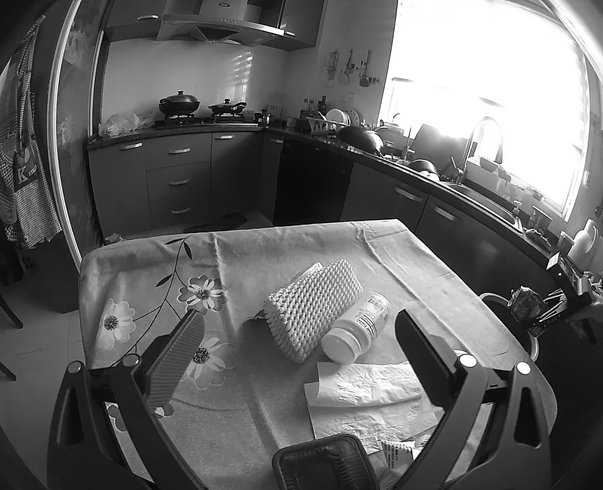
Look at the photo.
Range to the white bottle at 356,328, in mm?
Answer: 205 mm
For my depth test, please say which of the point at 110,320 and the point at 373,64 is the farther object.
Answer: The point at 373,64
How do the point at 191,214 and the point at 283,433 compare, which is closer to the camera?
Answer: The point at 283,433
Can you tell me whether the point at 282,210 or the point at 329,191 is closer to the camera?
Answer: The point at 329,191
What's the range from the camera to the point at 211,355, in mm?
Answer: 200 mm
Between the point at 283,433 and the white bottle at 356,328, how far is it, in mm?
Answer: 118 mm
